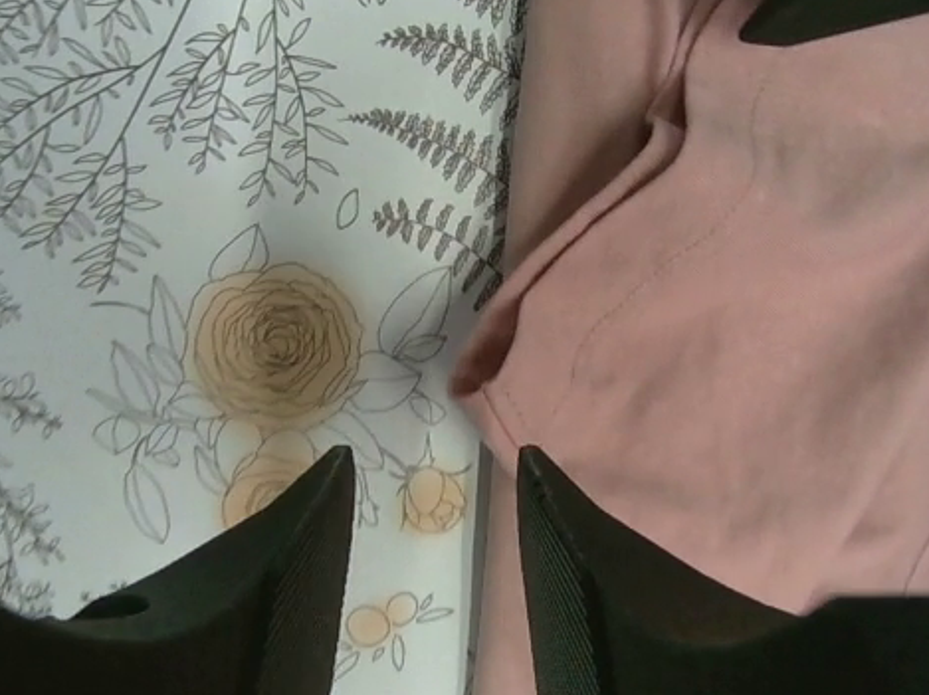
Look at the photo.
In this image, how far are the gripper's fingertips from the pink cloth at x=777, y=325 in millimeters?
100 mm

